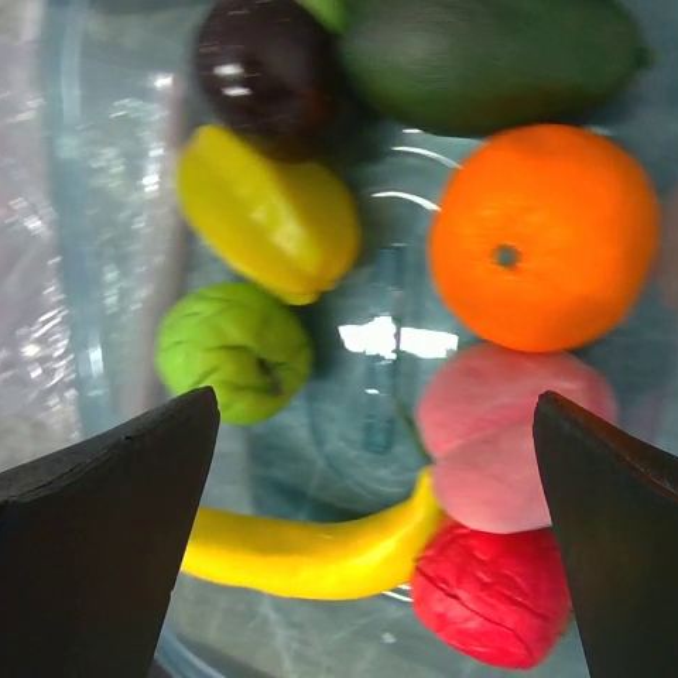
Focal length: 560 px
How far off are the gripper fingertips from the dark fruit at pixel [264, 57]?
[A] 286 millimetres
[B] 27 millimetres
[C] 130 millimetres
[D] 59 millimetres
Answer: C
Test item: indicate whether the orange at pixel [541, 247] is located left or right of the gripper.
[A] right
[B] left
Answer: A
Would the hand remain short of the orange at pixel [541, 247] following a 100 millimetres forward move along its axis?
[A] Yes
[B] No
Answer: B
